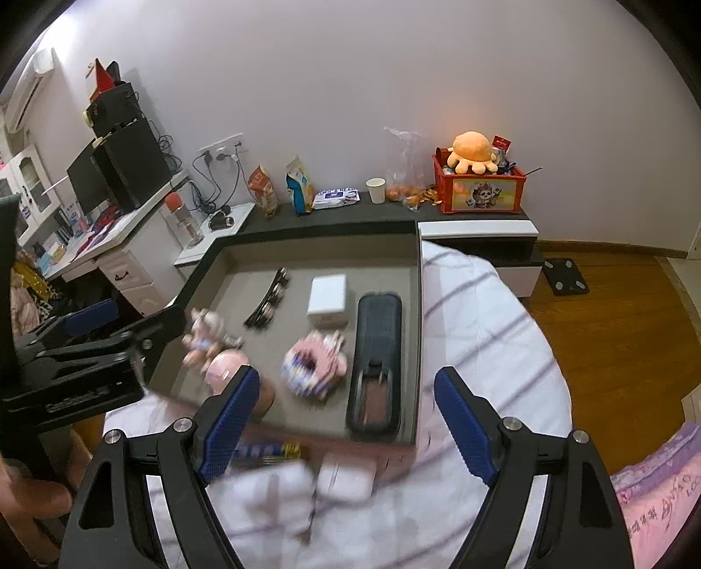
Q1. which of the pink-and-blue scrunchie @ (313, 365) and the blue-and-yellow pack @ (267, 453) does the camera see from farther away
A1. When the pink-and-blue scrunchie @ (313, 365) and the blue-and-yellow pack @ (267, 453) are compared by camera distance, the farther is the pink-and-blue scrunchie.

Q2. Which lies at the greater depth: the point at (236, 421) or the black hair clip @ (267, 303)?
A2. When the point at (236, 421) and the black hair clip @ (267, 303) are compared by camera distance, the farther is the black hair clip @ (267, 303).

Q3. Please identify which of the black case @ (377, 351) and the pale pink case @ (345, 478) is nearest the camera.
A3. Of the black case @ (377, 351) and the pale pink case @ (345, 478), the lower depth value goes to the pale pink case.

Q4. Out of the pink round box @ (225, 369) and the white charger block @ (327, 296), which one is the farther away?
A4. Seen from the camera, of the pink round box @ (225, 369) and the white charger block @ (327, 296) the further one is the white charger block.

Q5. What depth would a depth sensor at the camera report for the small doll @ (205, 334), in inches? Round it.
A5. In this image, the depth of the small doll @ (205, 334) is roughly 10 inches.

